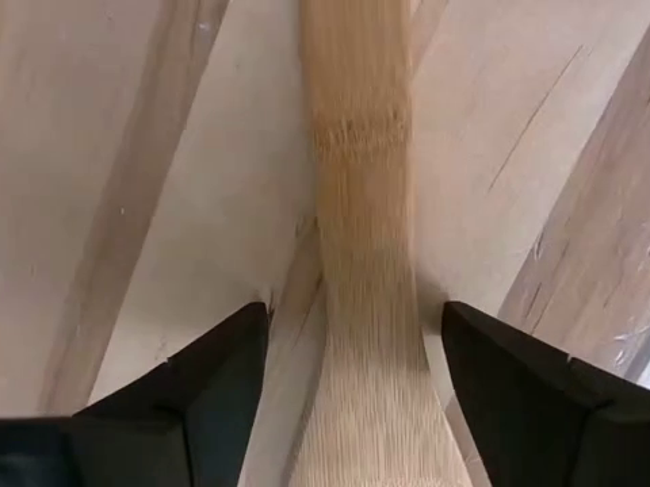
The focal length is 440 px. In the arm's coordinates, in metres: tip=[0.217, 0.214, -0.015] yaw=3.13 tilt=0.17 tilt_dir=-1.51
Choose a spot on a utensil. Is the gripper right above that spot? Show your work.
Utensil: at (367, 311)
Going straight down, the gripper lands at: (357, 319)
Error right in the picture ≈ 0.002 m
Error up in the picture ≈ 0.003 m
Picture right, in the arm's axes = (cos(yaw), sin(yaw)) = (cos(3.13), sin(3.13)) = (-1.000, 0.012)
Picture up, in the arm's axes = (-sin(yaw), cos(yaw)) = (-0.012, -1.000)
Move = error right × picture right + error up × picture up = 0.002 × (-1.000, 0.012) + 0.003 × (-0.012, -1.000) = (-0.002, -0.003) m
Goal = tip + move = (0.217, 0.214) + (-0.002, -0.003) = (0.215, 0.211) m
Length of the move = √((-0.002)² + (-0.003)²) = 0.004 m
Lined up (within 0.02 m)? 0.004 < 0.02, so yes
